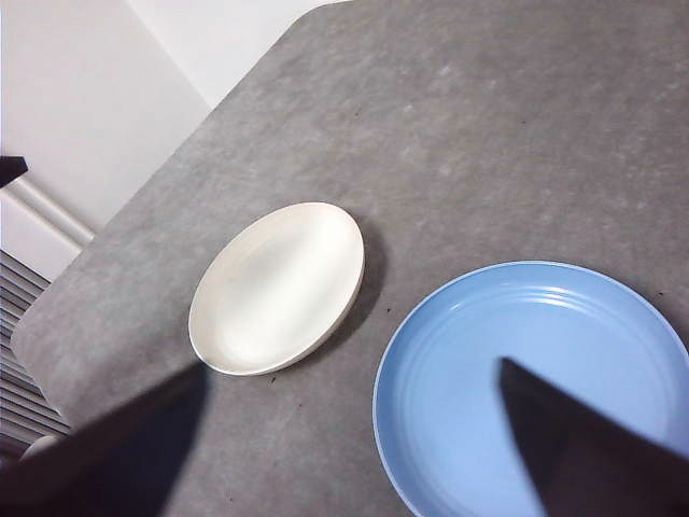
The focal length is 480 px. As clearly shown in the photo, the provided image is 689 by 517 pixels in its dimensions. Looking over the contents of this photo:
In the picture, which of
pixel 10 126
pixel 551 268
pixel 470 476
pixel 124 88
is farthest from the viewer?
pixel 124 88

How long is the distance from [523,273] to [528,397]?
0.276m

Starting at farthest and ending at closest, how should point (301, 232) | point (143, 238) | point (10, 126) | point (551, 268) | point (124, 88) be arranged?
1. point (124, 88)
2. point (10, 126)
3. point (143, 238)
4. point (301, 232)
5. point (551, 268)

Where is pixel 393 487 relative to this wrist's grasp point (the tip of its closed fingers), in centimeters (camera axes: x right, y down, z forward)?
(2.7, 12.9, 21.1)

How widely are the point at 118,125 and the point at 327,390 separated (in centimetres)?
117.2

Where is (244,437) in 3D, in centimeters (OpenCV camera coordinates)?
(-9.2, 15.3, 41.2)

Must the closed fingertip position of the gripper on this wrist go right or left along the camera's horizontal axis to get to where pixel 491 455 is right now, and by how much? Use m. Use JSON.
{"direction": "right", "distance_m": 0.088}

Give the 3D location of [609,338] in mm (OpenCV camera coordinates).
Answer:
(171, 54, 325)

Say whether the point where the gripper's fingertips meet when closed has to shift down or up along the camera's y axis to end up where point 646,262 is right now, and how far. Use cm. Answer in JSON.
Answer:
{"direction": "up", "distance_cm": 2.6}

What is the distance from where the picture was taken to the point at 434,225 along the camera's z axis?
1.509ft

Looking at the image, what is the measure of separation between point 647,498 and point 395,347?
0.986 feet

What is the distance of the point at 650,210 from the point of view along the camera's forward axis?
0.372 metres

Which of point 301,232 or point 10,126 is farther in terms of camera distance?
point 10,126

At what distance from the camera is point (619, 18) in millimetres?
520

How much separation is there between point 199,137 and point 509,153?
1.753 ft

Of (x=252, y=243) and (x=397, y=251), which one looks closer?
(x=397, y=251)

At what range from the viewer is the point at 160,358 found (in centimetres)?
52.3

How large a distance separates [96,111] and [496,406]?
1.276 meters

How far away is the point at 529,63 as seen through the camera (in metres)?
0.542

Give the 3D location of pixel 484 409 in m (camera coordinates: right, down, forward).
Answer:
(0.090, 0.104, 0.332)

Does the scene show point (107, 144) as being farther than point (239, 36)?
Yes

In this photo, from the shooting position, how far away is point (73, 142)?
1224 mm

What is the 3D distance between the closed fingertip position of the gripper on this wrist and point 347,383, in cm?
28.5

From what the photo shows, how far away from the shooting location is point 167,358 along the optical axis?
0.519 m

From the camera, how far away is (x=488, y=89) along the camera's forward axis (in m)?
0.546

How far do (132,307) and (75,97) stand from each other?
86.2 cm

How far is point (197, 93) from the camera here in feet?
4.711
